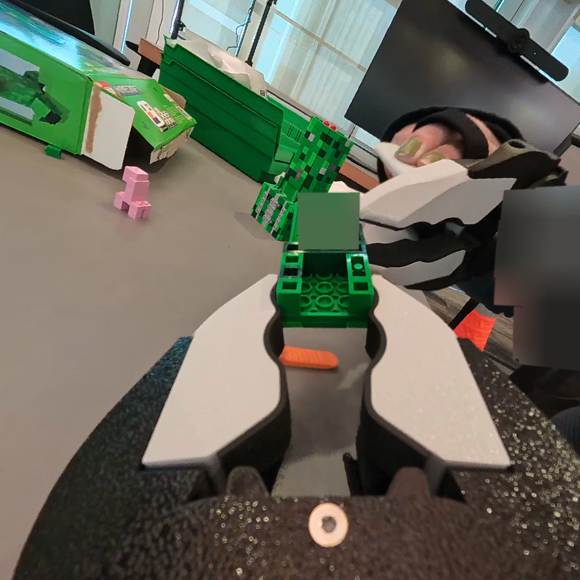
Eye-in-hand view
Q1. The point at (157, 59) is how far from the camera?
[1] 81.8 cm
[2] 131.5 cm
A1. [1]

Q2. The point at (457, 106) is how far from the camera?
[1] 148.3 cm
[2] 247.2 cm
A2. [2]

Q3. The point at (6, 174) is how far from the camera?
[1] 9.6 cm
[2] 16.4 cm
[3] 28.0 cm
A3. [3]

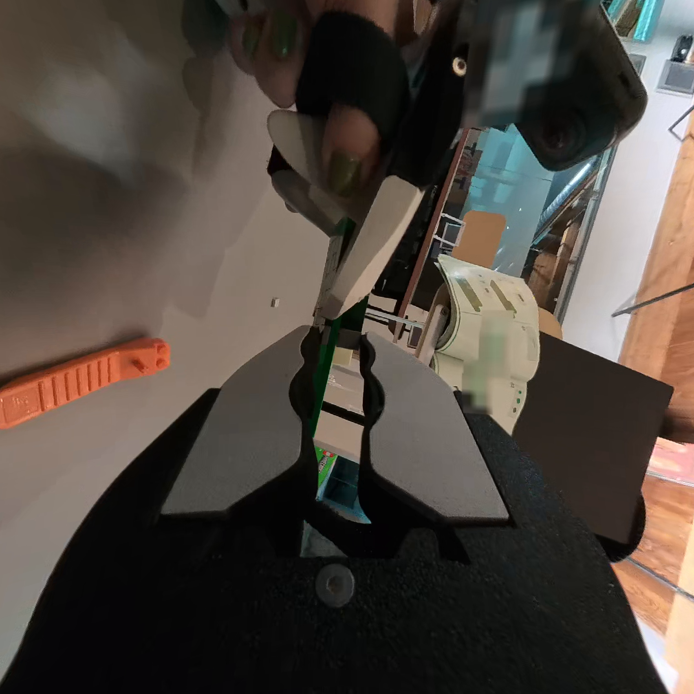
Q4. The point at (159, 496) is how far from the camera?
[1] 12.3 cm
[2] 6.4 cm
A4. [2]

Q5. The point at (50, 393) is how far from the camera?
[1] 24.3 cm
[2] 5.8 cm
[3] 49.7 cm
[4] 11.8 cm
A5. [4]

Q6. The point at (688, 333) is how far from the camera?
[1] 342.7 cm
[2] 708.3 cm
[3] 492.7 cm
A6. [1]

